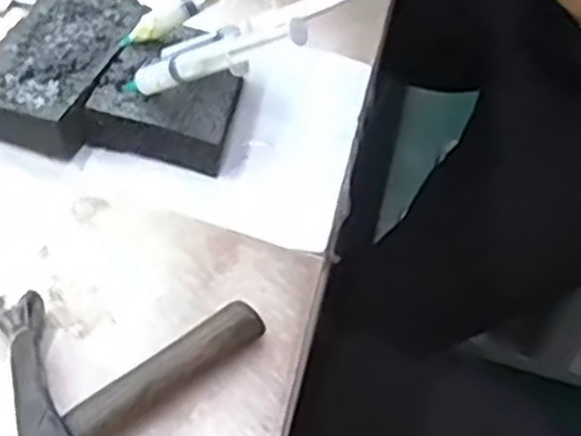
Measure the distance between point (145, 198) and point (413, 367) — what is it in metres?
0.25

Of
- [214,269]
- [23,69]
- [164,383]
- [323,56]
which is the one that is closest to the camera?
[164,383]

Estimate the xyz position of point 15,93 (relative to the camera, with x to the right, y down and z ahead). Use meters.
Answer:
(-0.174, -0.078, 0.486)

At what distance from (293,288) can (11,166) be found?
0.651 feet

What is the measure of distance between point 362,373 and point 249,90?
0.24 metres

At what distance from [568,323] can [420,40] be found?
429 millimetres

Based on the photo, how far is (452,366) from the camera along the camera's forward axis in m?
0.60

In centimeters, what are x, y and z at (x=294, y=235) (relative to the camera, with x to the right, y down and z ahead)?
(0.2, 1.0, 47.5)

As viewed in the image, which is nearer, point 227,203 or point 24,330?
point 24,330

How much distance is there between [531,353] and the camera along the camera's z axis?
116.0cm

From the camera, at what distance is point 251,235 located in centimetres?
47.0

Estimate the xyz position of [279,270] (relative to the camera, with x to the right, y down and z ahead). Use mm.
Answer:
(-7, 29, 457)

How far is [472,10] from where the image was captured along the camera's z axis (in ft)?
3.03

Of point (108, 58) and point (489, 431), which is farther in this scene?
point (489, 431)

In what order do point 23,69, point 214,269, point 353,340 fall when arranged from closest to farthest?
point 214,269 < point 23,69 < point 353,340

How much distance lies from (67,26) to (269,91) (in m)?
0.15

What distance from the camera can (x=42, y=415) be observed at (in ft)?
1.21

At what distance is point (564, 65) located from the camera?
79.6 cm

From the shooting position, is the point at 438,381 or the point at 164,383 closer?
the point at 164,383

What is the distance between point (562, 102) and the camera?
0.82m

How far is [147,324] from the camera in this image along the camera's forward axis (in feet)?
1.40

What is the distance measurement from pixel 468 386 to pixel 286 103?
0.770ft

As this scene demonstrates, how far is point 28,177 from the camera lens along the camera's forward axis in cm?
48.8
